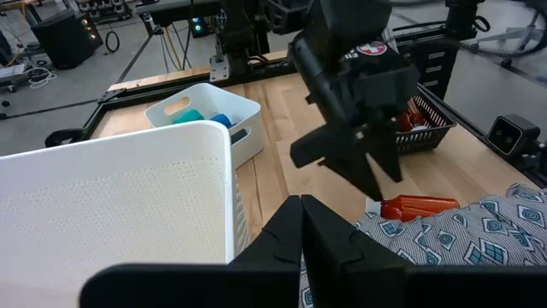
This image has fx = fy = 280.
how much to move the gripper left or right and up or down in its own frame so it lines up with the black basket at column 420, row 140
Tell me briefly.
It's 21.4 cm right and 6.8 cm down.
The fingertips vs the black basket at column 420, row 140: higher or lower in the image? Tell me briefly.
In the image, the fingertips appear lower than the black basket at column 420, row 140.
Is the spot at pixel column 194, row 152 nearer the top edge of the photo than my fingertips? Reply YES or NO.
YES.
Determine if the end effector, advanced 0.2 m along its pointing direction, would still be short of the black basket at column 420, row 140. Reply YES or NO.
YES
